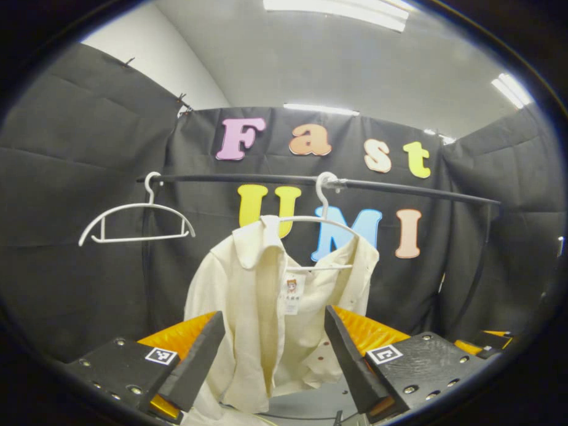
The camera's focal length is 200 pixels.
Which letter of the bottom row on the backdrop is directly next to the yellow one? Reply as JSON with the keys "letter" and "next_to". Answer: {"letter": "M", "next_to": "U"}
Give me the range from the camera to the point at x=242, y=85. Answer: 207 cm
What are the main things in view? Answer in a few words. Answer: Hangers, a rail, a garment, colourful letters, black curtains, gripper jaws
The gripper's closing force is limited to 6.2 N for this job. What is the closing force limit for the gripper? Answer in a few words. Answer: 6.2 N
Check whether the distance from the camera to the cream shirt near x=267, y=322 exceeds 50 cm. Answer: no
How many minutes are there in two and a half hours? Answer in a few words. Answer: 150 minutes
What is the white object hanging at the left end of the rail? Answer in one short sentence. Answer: It is an empty white clothes hanger.
Give the depth of the garment rail near x=402, y=189 relative to the camera. Answer: 36 cm
